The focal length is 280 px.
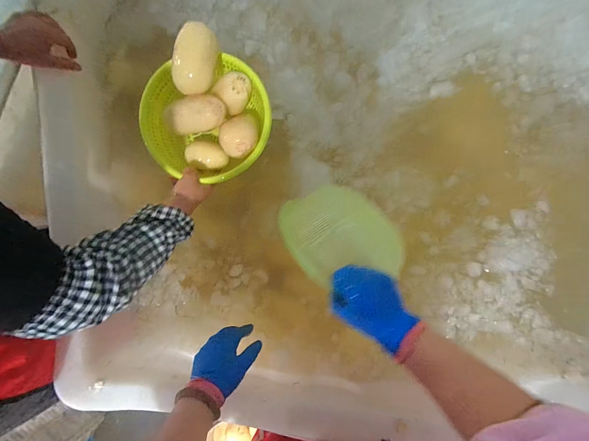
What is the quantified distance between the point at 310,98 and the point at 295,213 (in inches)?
13.71

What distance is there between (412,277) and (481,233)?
19.1 centimetres

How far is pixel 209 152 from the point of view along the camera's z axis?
2.056 ft

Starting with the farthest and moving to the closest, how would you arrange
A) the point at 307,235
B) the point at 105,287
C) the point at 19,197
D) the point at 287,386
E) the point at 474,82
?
the point at 474,82
the point at 19,197
the point at 287,386
the point at 307,235
the point at 105,287

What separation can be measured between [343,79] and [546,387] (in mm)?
828

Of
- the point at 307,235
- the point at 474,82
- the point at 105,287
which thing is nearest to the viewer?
the point at 105,287

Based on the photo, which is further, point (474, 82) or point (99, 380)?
point (474, 82)

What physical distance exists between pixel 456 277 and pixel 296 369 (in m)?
0.410

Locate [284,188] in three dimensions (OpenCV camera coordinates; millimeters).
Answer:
(-24, -78, 680)

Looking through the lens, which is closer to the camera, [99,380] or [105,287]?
[105,287]

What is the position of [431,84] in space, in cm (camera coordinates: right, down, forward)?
(33.3, -33.0, 69.0)

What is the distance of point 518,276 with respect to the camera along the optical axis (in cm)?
63.7

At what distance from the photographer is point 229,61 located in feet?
1.877

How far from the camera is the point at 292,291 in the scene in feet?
2.140

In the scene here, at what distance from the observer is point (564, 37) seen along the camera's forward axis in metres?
0.725

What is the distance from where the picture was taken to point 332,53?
0.712 meters

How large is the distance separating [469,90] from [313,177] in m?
0.431

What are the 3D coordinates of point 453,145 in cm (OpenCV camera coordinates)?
(37.6, -17.7, 67.4)

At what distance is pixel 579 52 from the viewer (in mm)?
715

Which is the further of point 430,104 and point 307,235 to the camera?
point 430,104

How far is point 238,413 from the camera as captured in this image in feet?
1.561

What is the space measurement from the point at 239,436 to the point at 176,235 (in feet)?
2.804

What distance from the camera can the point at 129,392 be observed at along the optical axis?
0.485 m
